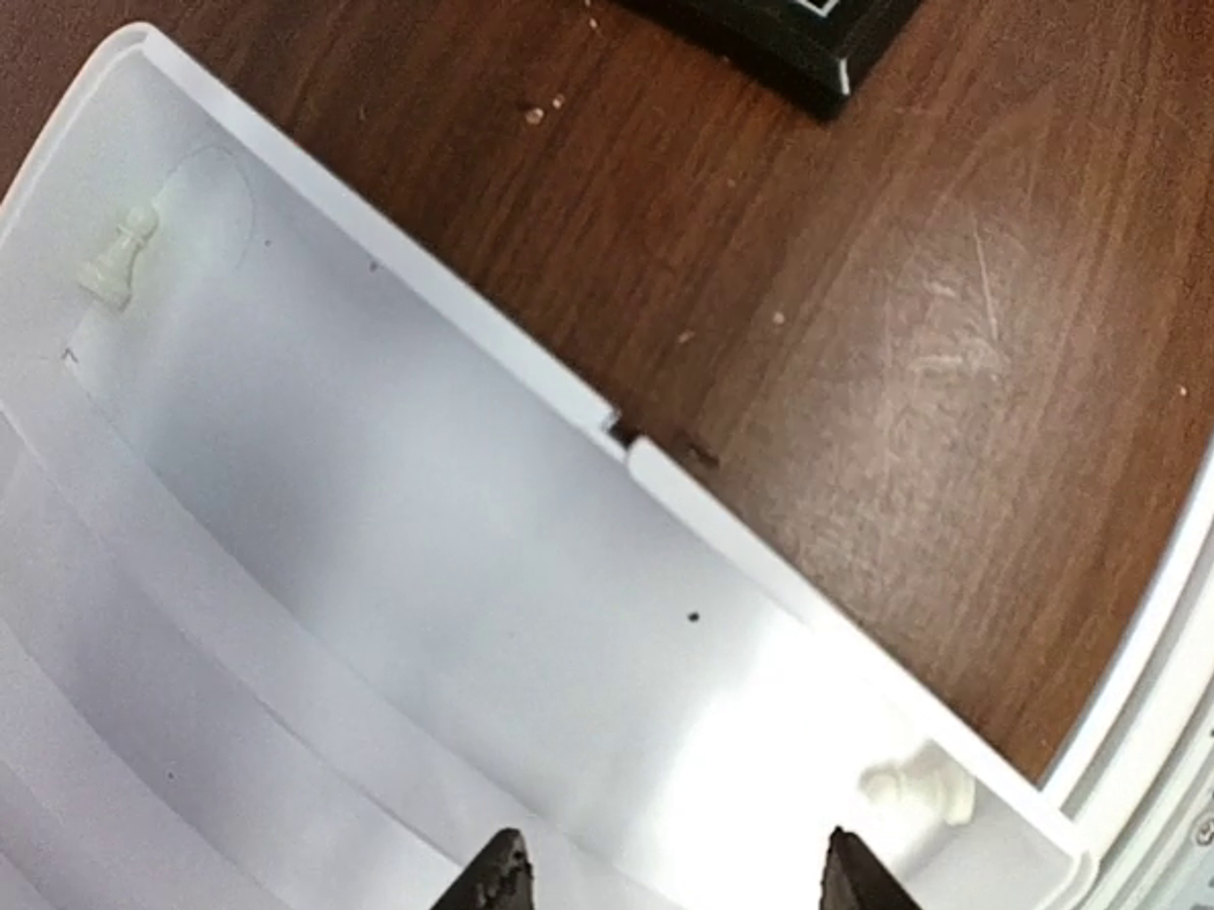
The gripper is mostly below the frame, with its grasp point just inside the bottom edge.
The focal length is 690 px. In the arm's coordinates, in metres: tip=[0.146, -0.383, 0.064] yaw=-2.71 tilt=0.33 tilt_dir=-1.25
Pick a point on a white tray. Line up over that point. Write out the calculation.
White tray: at (356, 607)
Spot straight below the gripper: (668, 730)
Gap right in the picture ≈ -0.068 m
Gap up in the picture ≈ 0.026 m
Picture right, in the arm's axes = (cos(yaw), sin(yaw)) = (cos(-2.71), sin(-2.71)) = (-0.908, -0.418)
Picture up, in the arm's axes = (-sin(yaw), cos(yaw)) = (0.418, -0.908)
Move = gap right × picture right + gap up × picture up = -0.068 × (-0.908, -0.418) + 0.026 × (0.418, -0.908) = (0.073, 0.005) m
Target = tip + move = (0.146, -0.383) + (0.073, 0.005) = (0.219, -0.378) m
Distance to move = √(0.073² + 0.005²) = 0.073 m
Lined up before the move (within 0.02 m)? 0.073 ≥ 0.02, so no
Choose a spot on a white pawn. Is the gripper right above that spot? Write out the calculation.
White pawn: at (107, 276)
Spot straight below the gripper: (668, 730)
Gap right in the picture ≈ -0.130 m
Gap up in the picture ≈ 0.103 m
Picture right, in the arm's axes = (cos(yaw), sin(yaw)) = (cos(-2.71), sin(-2.71)) = (-0.908, -0.418)
Picture up, in the arm's axes = (-sin(yaw), cos(yaw)) = (0.418, -0.908)
Move = gap right × picture right + gap up × picture up = -0.130 × (-0.908, -0.418) + 0.103 × (0.418, -0.908) = (0.161, -0.039) m
Target = tip + move = (0.146, -0.383) + (0.161, -0.039) = (0.307, -0.422) m
Distance to move = √(0.161² + (-0.039)²) = 0.166 m
Lined up (within 0.02 m)? 0.166 ≥ 0.02, so no
